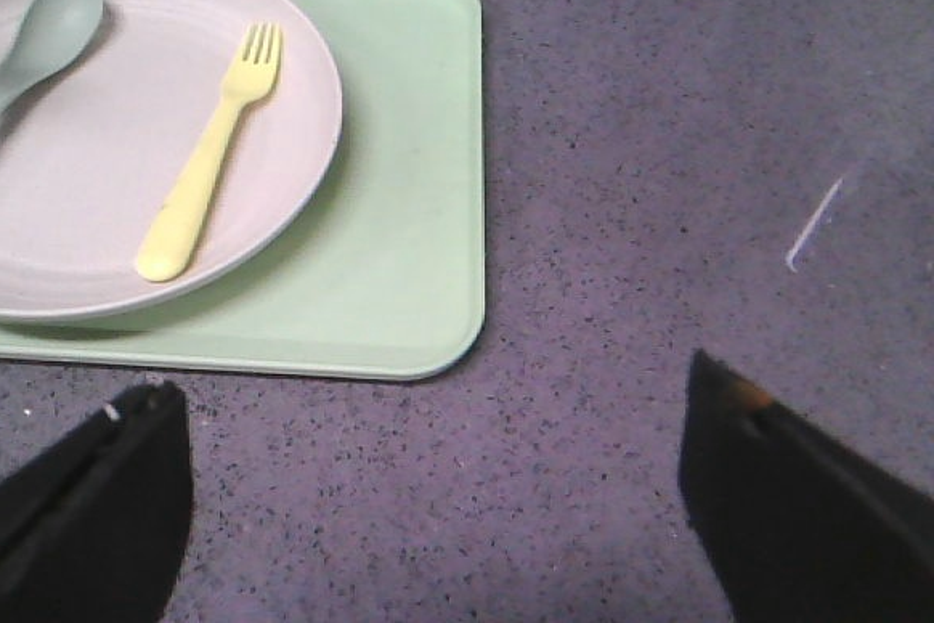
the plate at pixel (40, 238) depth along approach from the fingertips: 8.7 in.
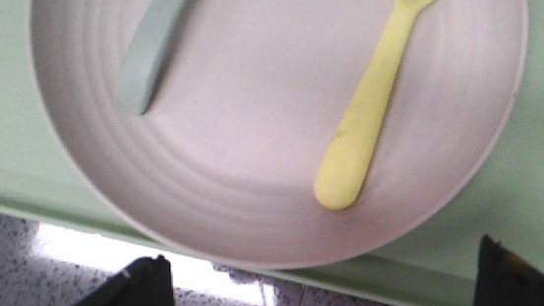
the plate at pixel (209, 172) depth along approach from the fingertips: 4.8 in.
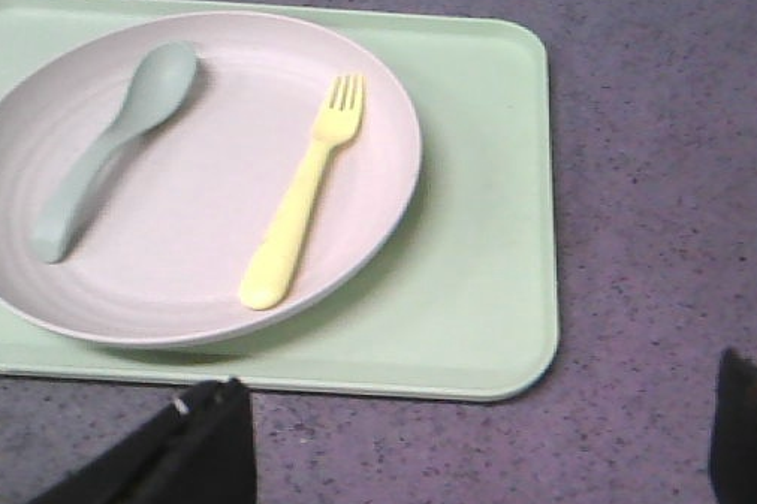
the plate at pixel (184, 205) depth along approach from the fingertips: 10.2 in.
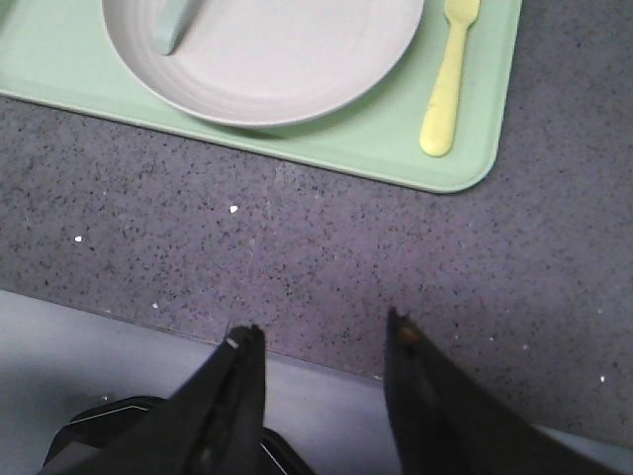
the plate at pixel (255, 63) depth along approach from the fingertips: 10.6 in.
